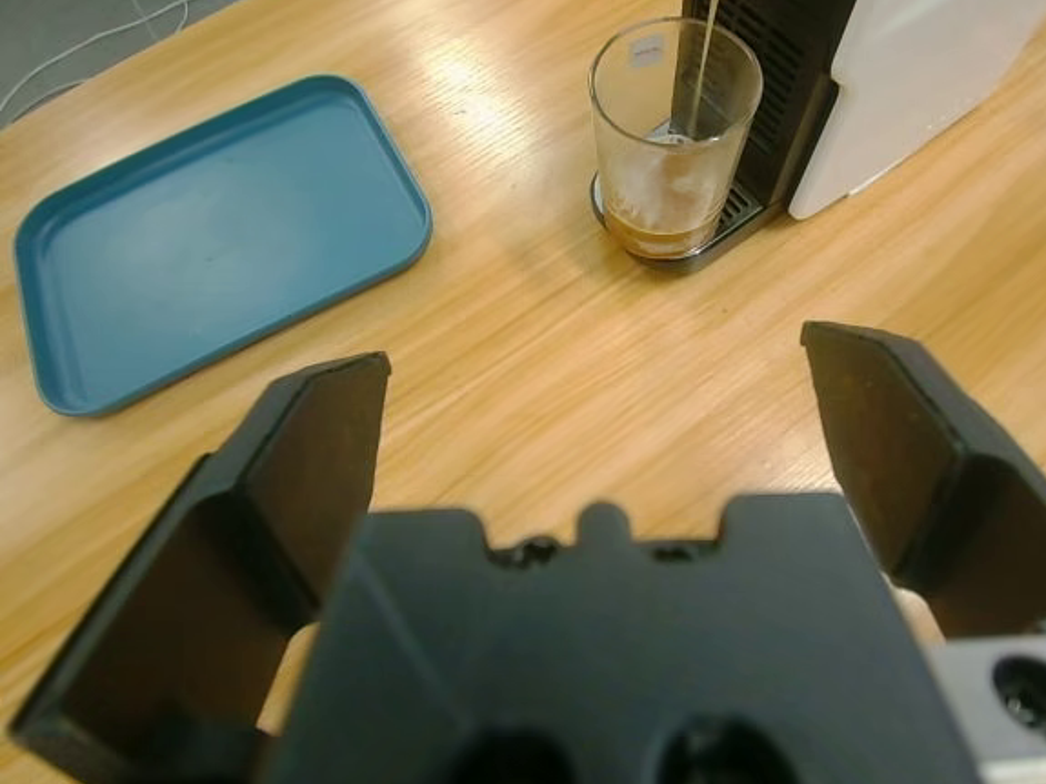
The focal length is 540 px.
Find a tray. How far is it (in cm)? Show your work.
Location: (210, 241)
Endpoints: (26, 330), (395, 149)
Apparent size = sqrt((395 - 26)^2 + (330 - 149)^2) = 411 px
Actual size: about 24.0 cm
Distance = focal length * actual size / apparent size = 540 * 24.0 / 411 = 31.5 cm
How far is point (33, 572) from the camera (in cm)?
26.8
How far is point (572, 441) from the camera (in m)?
0.28
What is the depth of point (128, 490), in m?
0.28
